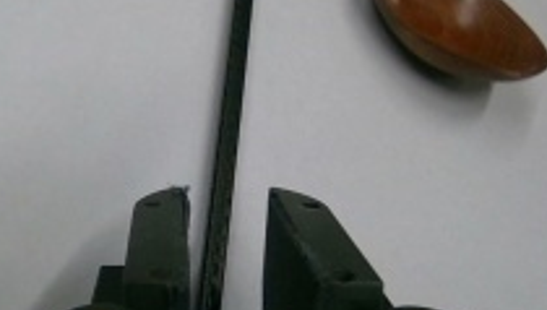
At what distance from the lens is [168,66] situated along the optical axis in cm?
15.8

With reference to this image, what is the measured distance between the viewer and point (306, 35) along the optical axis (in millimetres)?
181

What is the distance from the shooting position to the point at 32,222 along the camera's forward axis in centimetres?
11.9

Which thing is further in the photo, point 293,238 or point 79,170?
point 79,170

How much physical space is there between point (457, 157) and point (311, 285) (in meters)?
0.103

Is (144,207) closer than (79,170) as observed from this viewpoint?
Yes

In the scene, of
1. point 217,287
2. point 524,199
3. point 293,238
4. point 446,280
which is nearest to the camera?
point 293,238

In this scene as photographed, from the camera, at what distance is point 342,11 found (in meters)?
0.192

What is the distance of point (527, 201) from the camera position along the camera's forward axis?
16.6cm

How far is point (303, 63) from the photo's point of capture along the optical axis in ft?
0.568

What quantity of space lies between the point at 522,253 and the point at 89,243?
0.109m

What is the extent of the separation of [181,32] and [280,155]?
0.049 meters

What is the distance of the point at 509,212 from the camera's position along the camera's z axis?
0.531 ft

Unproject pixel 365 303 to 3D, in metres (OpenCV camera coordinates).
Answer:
(0.012, 0.019, 0.075)

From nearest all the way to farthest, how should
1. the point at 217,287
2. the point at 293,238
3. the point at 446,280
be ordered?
the point at 293,238
the point at 217,287
the point at 446,280

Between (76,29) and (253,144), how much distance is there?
6.0 cm

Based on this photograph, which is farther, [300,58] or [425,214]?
[300,58]

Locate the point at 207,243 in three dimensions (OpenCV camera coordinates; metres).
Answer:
(-0.015, 0.020, 0.124)

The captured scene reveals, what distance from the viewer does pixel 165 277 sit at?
0.073m

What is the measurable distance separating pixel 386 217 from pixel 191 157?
5.2 cm

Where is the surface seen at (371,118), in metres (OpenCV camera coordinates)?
(0.027, -0.010, 0.168)

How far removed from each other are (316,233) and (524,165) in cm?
10.8

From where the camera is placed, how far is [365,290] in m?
0.075
